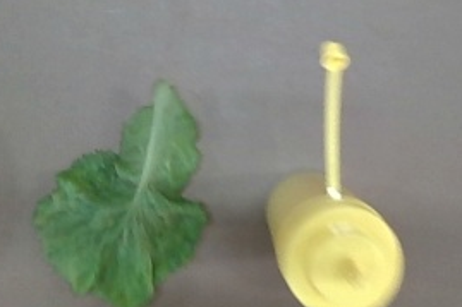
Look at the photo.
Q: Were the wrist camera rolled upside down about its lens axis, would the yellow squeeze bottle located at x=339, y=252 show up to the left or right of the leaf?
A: Left.
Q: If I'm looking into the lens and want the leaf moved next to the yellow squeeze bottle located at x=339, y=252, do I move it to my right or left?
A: Left.
